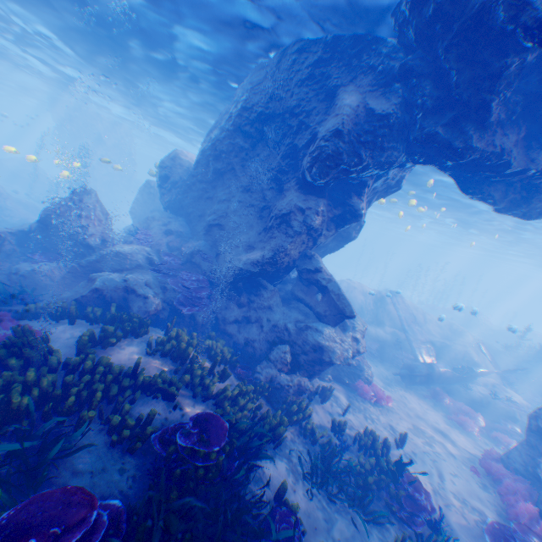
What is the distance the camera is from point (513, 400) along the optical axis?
1612 cm

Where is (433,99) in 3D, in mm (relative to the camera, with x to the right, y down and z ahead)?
(4636, -4902, 7746)

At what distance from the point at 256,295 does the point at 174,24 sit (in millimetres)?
11837

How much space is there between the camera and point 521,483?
934cm

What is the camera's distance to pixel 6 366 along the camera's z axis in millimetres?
5539

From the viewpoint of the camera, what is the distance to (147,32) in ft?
41.4

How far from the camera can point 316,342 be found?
10414mm

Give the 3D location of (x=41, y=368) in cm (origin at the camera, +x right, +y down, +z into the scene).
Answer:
(-496, 211, 585)

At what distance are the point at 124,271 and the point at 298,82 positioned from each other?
10327 mm

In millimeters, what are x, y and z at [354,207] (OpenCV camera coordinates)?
(3432, -2595, 11148)

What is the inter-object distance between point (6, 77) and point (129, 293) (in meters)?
44.4

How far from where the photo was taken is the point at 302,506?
6.40 m

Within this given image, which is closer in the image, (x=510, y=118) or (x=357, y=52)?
(x=510, y=118)

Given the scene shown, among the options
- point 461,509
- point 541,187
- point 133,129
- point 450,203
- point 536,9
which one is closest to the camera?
point 536,9

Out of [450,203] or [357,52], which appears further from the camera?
[450,203]

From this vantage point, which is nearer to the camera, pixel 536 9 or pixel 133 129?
pixel 536 9

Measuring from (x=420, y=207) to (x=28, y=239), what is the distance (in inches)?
1325

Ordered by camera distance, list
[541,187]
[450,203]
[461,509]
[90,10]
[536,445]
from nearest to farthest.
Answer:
[461,509] → [541,187] → [536,445] → [90,10] → [450,203]

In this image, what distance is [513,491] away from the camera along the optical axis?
29.3ft

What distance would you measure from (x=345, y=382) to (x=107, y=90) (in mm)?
30587

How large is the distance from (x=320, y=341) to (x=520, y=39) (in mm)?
9462

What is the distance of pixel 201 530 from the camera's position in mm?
4133

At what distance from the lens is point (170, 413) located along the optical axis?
654cm
